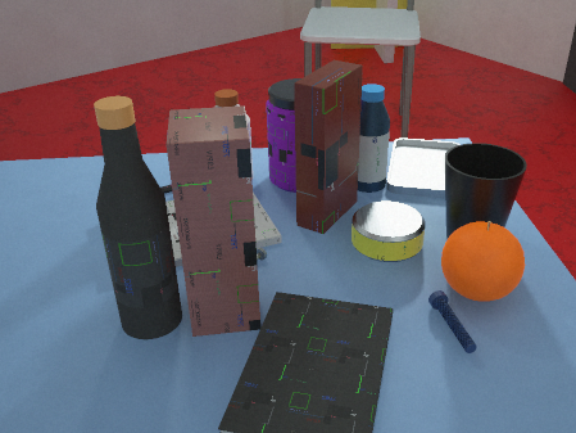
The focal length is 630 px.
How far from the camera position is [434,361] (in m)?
0.58

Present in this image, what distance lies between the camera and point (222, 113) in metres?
0.55

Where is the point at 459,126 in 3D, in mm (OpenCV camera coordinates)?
(745, -389, 2677)

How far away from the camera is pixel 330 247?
737 millimetres

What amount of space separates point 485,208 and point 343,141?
180 mm

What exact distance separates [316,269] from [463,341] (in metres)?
0.19

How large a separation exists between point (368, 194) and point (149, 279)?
36.1 cm

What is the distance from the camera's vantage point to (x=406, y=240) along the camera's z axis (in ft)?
2.27

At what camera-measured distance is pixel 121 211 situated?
0.54 meters

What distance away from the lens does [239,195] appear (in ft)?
1.76

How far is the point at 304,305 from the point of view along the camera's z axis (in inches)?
25.04

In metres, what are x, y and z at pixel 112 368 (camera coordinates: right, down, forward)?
(-0.161, 0.139, 0.584)

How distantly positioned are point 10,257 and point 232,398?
0.35 meters

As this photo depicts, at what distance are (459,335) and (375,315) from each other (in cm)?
8.4

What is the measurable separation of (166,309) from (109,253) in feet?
0.26

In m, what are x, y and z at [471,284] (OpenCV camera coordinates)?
(0.182, 0.067, 0.612)

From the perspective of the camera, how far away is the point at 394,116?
109.53 inches

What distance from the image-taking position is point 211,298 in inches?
23.32
